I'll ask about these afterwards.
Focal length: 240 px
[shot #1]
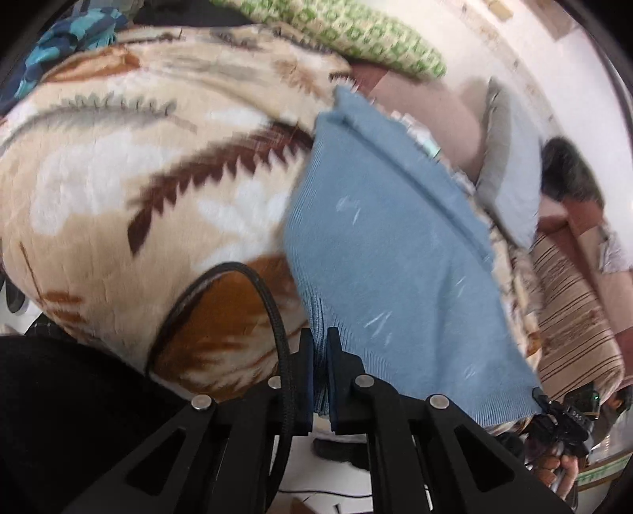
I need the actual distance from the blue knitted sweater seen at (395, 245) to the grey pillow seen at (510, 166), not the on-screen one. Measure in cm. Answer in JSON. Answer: {"estimate_cm": 63.6}
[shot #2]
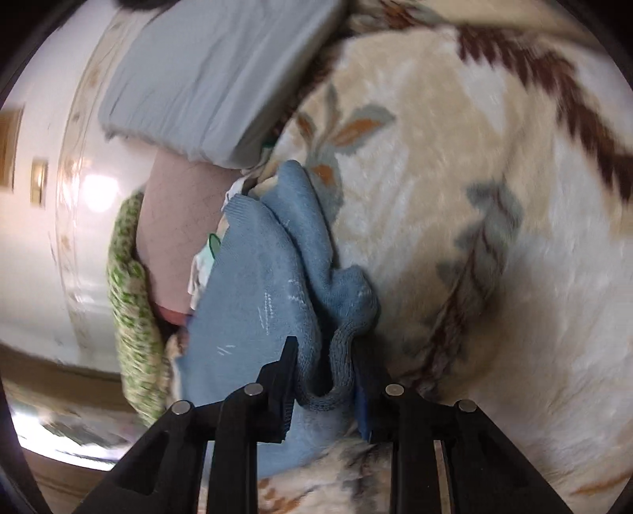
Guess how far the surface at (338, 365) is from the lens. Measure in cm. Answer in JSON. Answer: {"estimate_cm": 9.9}
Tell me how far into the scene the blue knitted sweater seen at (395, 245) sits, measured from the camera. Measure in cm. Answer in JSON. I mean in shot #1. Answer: {"estimate_cm": 25.0}
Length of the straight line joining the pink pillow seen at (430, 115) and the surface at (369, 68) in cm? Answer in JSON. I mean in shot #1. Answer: {"estimate_cm": 22.3}
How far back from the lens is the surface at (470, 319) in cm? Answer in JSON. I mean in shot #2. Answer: {"estimate_cm": 9.7}
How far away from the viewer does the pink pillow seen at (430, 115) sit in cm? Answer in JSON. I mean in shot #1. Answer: {"estimate_cm": 54.6}
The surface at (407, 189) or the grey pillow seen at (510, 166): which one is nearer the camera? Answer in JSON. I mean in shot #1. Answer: {"estimate": "surface at (407, 189)"}
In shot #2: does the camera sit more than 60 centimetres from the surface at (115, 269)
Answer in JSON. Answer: {"estimate": false}
